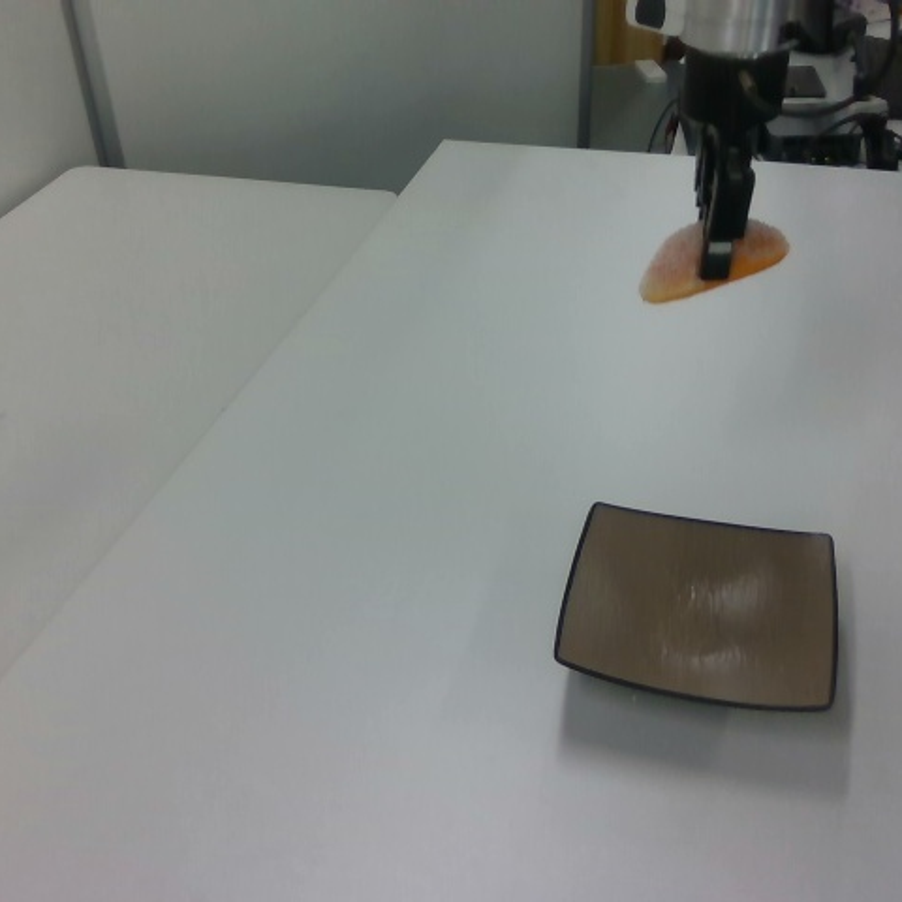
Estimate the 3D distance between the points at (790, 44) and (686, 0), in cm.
8.0
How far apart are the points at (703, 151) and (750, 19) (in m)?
0.109
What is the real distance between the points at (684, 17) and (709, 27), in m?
0.026
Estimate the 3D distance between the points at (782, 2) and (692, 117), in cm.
10.1
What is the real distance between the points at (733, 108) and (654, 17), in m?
0.093
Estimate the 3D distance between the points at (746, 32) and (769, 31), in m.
0.016
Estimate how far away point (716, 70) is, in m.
0.830
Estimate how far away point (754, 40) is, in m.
0.806
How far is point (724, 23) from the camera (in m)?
0.805
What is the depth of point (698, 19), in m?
0.817
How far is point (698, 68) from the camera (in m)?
0.841
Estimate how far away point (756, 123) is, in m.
0.847
